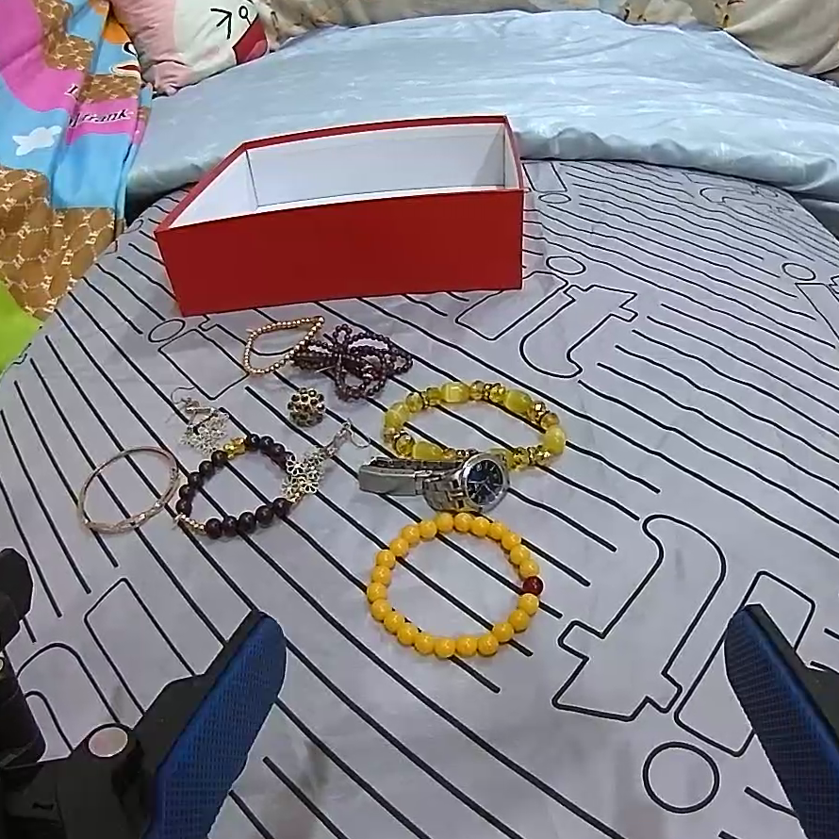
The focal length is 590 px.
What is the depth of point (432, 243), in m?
0.320
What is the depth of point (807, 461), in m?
0.259
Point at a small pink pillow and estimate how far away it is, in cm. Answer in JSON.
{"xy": [191, 20], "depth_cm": 70.9}
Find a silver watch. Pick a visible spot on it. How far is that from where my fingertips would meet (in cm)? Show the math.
Where the fingertips would meet: pixel (511, 622), depth ≈ 12.9 cm
Silver watch: pixel (474, 484), depth ≈ 23.7 cm
Ahead = object depth - fingertip depth = 23.7 - 12.9 = 10.8 cm
Right of the fingertips ≈ -1.4 cm
Down from the fingertips ≈ -2.7 cm
Straight-line distance = sqrt(ahead^2 + right^2 + down^2) = sqrt(10.8^2 + (-1.4)^2 + (-2.7)^2) = 11.2 cm
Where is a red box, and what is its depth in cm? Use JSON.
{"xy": [401, 206], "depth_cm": 30.0}
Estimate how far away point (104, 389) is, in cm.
29.2
